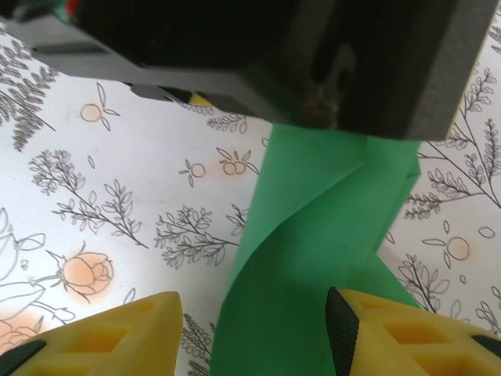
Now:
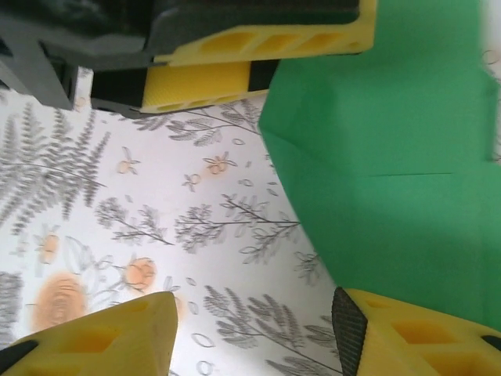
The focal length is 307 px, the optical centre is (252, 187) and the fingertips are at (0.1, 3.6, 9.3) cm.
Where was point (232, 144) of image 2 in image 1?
[260, 144]
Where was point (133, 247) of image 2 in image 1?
[85, 233]
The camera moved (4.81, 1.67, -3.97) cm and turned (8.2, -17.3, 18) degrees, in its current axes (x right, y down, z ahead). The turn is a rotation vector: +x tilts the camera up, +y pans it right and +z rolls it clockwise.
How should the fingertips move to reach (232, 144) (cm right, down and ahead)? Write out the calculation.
In image 1: (260, 144)
Lens distortion: small
Without the rotation = (260, 144) rotated by (-8.2, 17.3, -18) degrees = (347, 171)
Parallax in x = 347 − 232 = 115 px
Pixels from centre = 347 − 252 = 95 px
Depth = (focal length × move right − pixels from centre × move ahead) ÷ parallax = (307 × 4.81 − 95 × (-3.97)) ÷ 115 = (1476.67 − (-377.15)) ÷ 115 = 1853.82 ÷ 115 = 16.1 cm
Right of the camera = (x − centre x) × depth ÷ focal length = (232 − 252) × 16.1 ÷ 307 = -1.0 cm
Down from the camera = (y − centre y) × depth ÷ focal length = (144 − 187) × 16.1 ÷ 307 = -2.3 cm
Offset = (right, down, depth) − fingertips = (-1.0, -2.3, 16.1) − (0.1, 3.6, 9.3) = (-1.1, -5.9, 6.8) cm
Between the fingers? no
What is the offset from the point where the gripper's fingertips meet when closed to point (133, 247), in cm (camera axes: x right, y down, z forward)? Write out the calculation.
In image 1: (85, 233)
Lens distortion: small
Without the rotation = (85, 233) rotated by (-8.2, 17.3, -18) degrees = (212, 305)
Parallax in x = 212 − 133 = 79 px
Pixels from centre = 212 − 252 = -40 px
Depth = (focal length × move right − pixels from centre × move ahead) ÷ parallax = (307 × 4.81 − (-40) × (-3.97)) ÷ 79 = (1476.67 − 158.8) ÷ 79 = 1317.87 ÷ 79 = 16.7 cm
Right of the camera = (x − centre x) × depth ÷ focal length = (133 − 252) × 16.7 ÷ 307 = -6.5 cm
Down from the camera = (y − centre y) × depth ÷ focal length = (247 − 187) × 16.7 ÷ 307 = 3.3 cm
Offset = (right, down, depth) − fingertips = (-6.5, 3.3, 16.7) − (0.1, 3.6, 9.3) = (-6.6, -0.3, 7.4) cm
Between the fingers? no
